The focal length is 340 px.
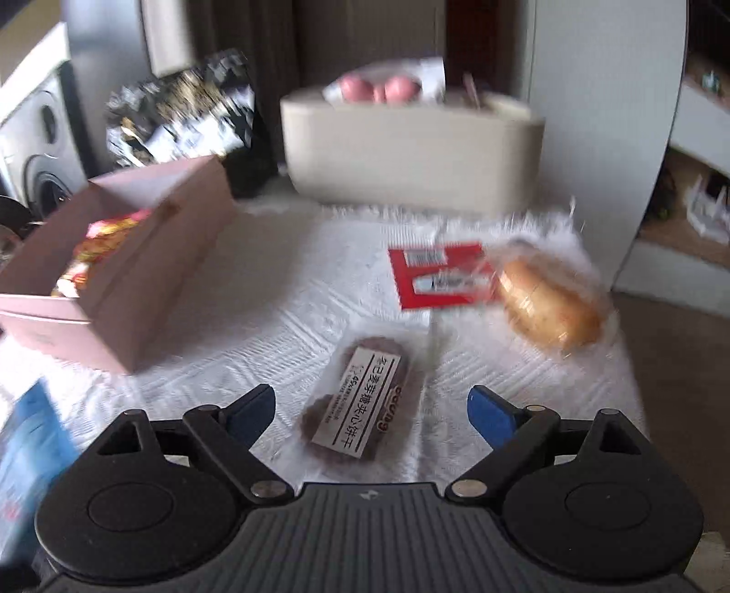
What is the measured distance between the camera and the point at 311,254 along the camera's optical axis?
0.258 meters

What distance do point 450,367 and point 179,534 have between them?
15.9 cm

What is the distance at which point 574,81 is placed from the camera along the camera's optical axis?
0.580 metres

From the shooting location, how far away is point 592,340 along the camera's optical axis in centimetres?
16.6

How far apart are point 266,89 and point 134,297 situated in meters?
0.501

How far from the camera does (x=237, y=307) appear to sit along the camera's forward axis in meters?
0.220

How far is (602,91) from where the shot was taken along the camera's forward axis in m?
0.565

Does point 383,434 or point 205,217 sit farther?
point 205,217

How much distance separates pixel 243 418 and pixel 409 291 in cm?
14.4

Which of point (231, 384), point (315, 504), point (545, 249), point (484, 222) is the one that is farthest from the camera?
point (484, 222)

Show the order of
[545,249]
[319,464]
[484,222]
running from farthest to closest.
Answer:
[484,222], [545,249], [319,464]

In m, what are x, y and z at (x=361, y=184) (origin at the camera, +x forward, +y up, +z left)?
(0.287, 0.110, 0.008)

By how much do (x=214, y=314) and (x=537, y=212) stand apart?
0.950ft

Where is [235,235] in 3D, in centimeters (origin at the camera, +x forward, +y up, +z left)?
(28.4, 6.6, 12.1)

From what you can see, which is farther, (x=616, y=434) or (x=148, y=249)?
(x=148, y=249)

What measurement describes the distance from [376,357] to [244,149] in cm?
26.5

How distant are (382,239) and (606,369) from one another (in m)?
0.191

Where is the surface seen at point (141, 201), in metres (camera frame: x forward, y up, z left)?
(0.300, 0.118, 0.252)

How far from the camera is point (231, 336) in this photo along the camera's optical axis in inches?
7.97

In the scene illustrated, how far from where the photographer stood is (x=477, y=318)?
0.674 ft

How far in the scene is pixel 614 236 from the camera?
2.721 feet

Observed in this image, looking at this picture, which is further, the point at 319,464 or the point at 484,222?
the point at 484,222

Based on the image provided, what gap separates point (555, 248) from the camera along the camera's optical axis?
252 mm
